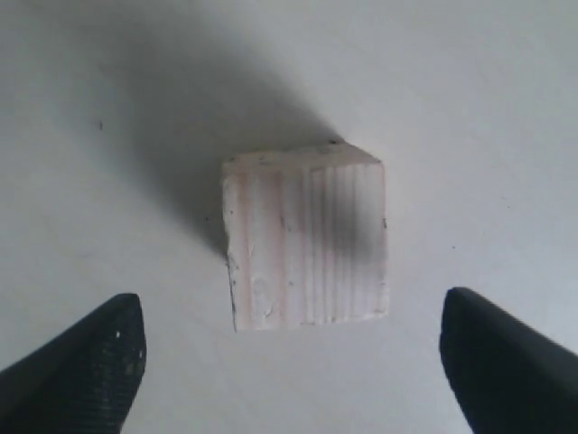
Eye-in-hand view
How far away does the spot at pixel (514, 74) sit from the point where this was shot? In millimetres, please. 176 millimetres, roughly.
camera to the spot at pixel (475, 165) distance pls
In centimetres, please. Estimated at 18.3 centimetres.
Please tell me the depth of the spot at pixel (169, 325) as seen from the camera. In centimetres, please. 18.9 centimetres, roughly.
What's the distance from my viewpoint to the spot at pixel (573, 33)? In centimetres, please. Its depth is about 17.4 centimetres.
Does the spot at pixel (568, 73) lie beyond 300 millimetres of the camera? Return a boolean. false
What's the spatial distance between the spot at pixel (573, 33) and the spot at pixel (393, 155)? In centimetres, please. Looks like 8.3 centimetres.
